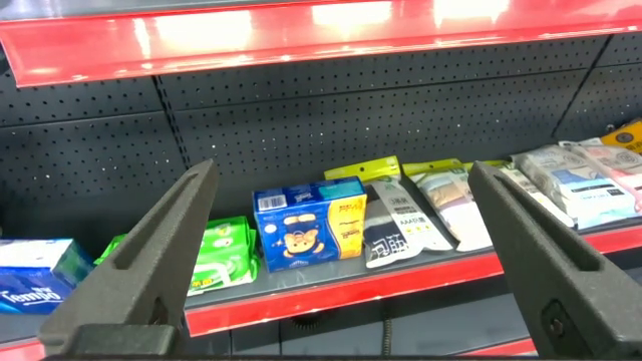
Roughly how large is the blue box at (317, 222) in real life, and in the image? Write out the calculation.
Real size ≈ 15.4 cm
Edge pixels: (260, 232), (363, 215)
Size in pixels = √((363 - 260)² + (232 - 215)²) = 104 px
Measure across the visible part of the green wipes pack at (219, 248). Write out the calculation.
Real size ≈ 10.3 cm
Edge pixels: (215, 219), (225, 286)
Size in pixels = √((225 - 215)² + (286 - 219)²) = 68 px
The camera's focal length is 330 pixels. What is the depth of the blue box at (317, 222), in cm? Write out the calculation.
Distance from the camera = focal length × real size / size in pixels = 330 × 15.4 / 104 = 48.9 cm
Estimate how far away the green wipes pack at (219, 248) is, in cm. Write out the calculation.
Distance from the camera = focal length × real size / size in pixels = 330 × 10.3 / 68 = 50.0 cm
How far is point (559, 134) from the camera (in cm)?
77.7
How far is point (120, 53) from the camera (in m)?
0.225
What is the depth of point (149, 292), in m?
0.076
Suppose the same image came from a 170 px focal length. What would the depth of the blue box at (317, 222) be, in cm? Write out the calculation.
Distance from the camera = focal length × real size / size in pixels = 170 × 15.4 / 104 = 25.2 cm
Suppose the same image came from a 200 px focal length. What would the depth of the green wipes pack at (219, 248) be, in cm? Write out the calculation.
Distance from the camera = focal length × real size / size in pixels = 200 × 10.3 / 68 = 30.3 cm
